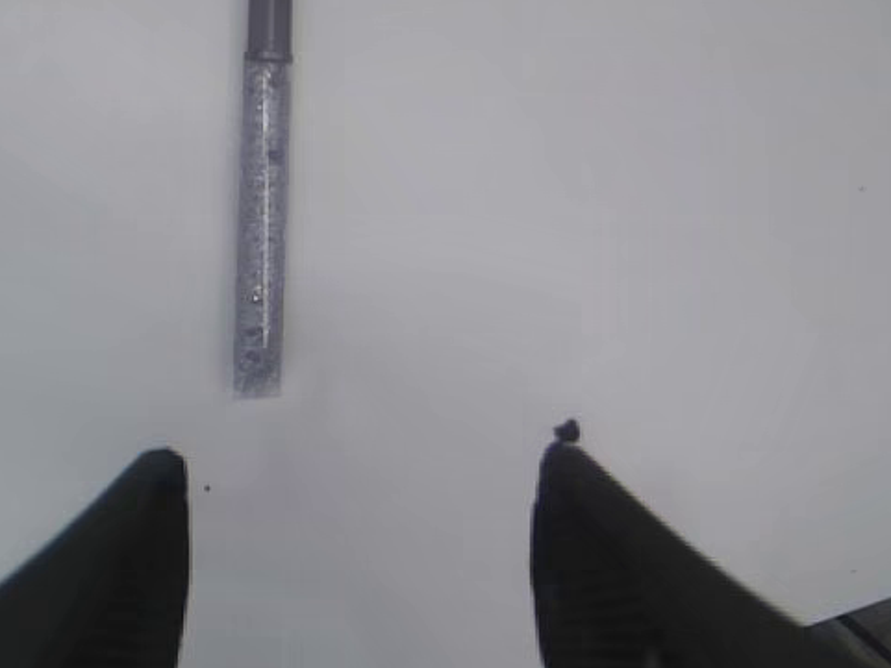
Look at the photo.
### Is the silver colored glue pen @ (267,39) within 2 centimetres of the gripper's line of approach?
nope

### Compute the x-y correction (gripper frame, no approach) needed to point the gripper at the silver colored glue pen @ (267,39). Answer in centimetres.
Move 2.5 centimetres to the left and 4.5 centimetres up.

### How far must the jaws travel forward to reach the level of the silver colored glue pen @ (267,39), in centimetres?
About 16.1 centimetres along the axis.

